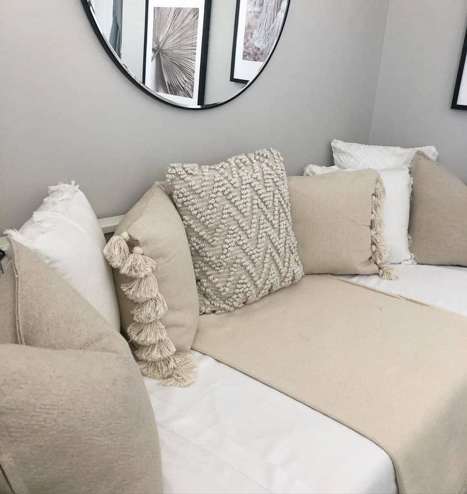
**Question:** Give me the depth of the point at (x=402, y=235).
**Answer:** 249.4 cm.

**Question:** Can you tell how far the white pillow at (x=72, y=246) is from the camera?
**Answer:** 167.7 cm.

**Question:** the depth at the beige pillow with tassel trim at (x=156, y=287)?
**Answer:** 178.3 cm.

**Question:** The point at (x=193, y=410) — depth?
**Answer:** 171.6 cm.

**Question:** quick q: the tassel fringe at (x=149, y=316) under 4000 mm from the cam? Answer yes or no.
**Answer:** Yes.

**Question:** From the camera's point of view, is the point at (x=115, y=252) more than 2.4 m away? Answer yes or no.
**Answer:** No.

